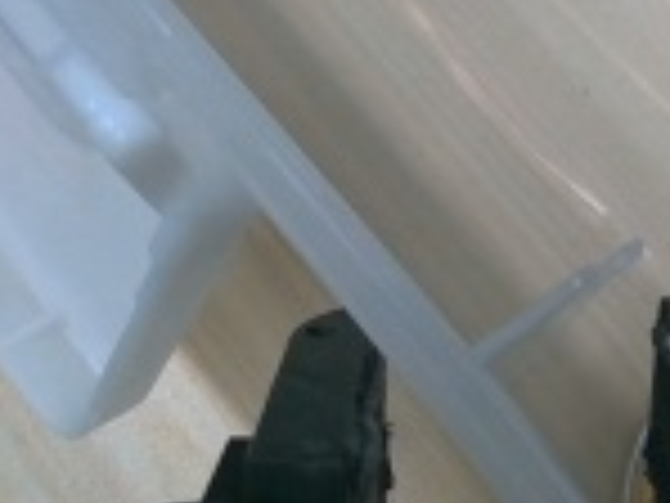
Query: Range to the spot at pixel (276, 87)? Measure in metres.
Result: around 0.185 m
Query: What distance separates the spot at pixel (613, 60) from the camera? Measure in metres.
Result: around 0.180 m
Query: What distance separates the spot at pixel (326, 433) from the camera? Measure in metres.
Result: around 0.078 m
Query: Distance of the spot at pixel (577, 366) relative to the spot at pixel (640, 276)? Measure in metres.
Result: around 0.020 m
Query: How far is it from the spot at pixel (460, 478) over to the spot at pixel (613, 60)? Measure in metres.
Result: around 0.082 m
Query: What's the camera's distance to the spot at pixel (640, 276)? Measure in metres.
Result: around 0.171 m
Query: If I'm looking through this camera, how far away is the spot at pixel (420, 20)? Measure in metres.
Result: around 0.186 m
